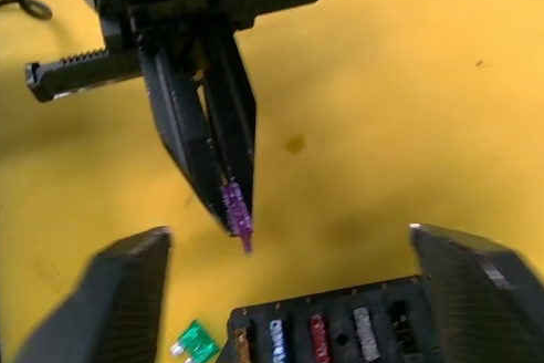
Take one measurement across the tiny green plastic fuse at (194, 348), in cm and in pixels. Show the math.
Actual size ≈ 1.7 cm
Endpoints: (181, 333), (206, 362)
Apparent size = √((206 - 181)² + (362 - 333)²) = 38 px
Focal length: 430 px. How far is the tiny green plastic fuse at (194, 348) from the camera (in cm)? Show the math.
Distance = focal length × actual size / apparent size = 430 × 1.7 / 38 = 19.2 cm
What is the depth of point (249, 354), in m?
0.164
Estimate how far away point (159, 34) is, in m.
0.146
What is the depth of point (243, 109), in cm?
14.4
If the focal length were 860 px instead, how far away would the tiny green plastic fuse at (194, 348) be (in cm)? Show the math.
Distance = focal length × actual size / apparent size = 860 × 1.7 / 38 = 38.5 cm
